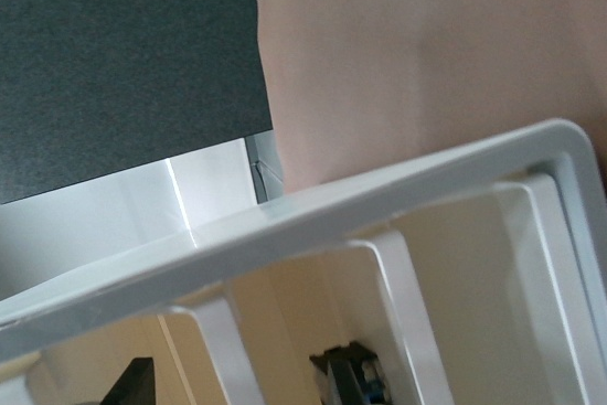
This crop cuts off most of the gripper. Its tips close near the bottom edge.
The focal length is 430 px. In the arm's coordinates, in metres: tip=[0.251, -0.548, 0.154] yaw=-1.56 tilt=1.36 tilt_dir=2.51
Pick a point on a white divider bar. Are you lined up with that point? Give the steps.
White divider bar: pixel (241, 403)
Spot straight below the gripper: (390, 333)
Error right in the picture ≈ 0.008 m (as if seen from straight overhead; perspective puts the point's pixel left of the landing spot)
Error up in the picture ≈ 0.020 m (as if seen from straight overhead; perspective puts the point's pixel below the landing spot)
Picture right, in the arm's axes = (cos(yaw), sin(yaw)) = (cos(-1.56), sin(-1.56)) = (0.011, -1.000)
Picture up, in the arm's axes = (-sin(yaw), cos(yaw)) = (1.000, 0.011)
Move = error right * picture right + error up * picture up = 0.008 * (0.011, -1.000) + 0.020 * (1.000, 0.011) = (0.020, -0.008) m
Target = tip + move = (0.251, -0.548) + (0.020, -0.008) = (0.271, -0.556) m
Length of the move = sqrt(0.020^2 + (-0.008)^2) = 0.022 m
Lined up (within 0.02 m)? 0.022 >= 0.02, so no
